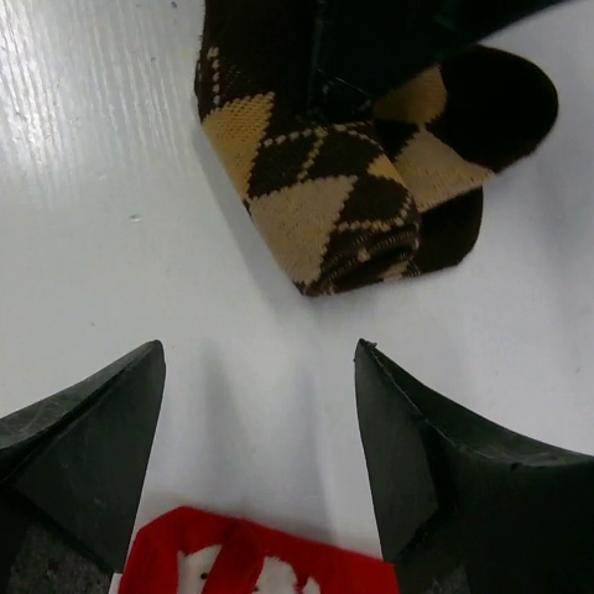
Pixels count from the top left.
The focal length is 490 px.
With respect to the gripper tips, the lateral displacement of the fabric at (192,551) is 29 mm to the left.
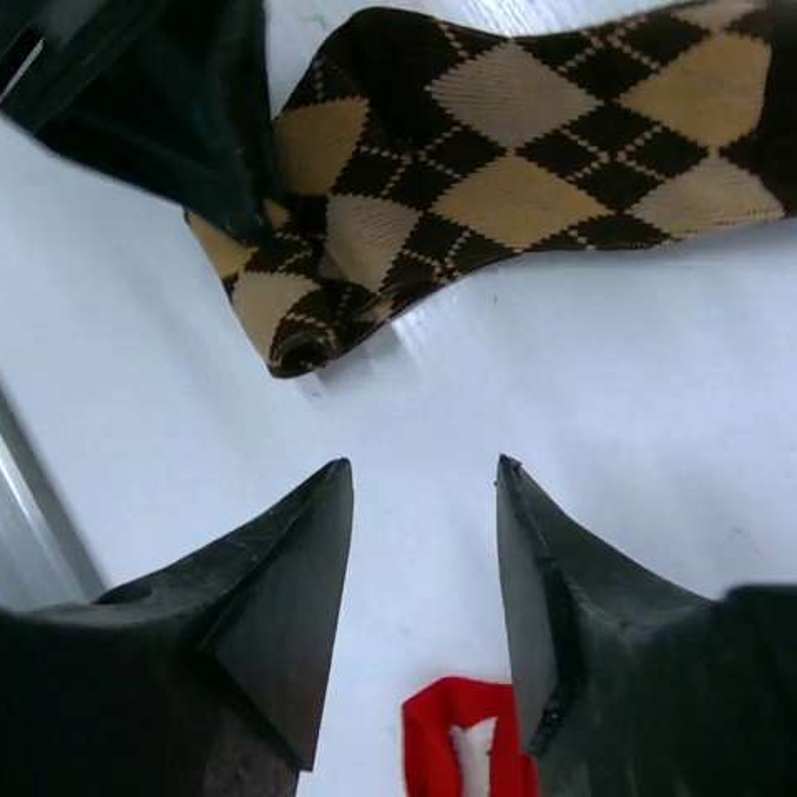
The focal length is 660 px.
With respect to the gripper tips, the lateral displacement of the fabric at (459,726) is 11 mm to the right.
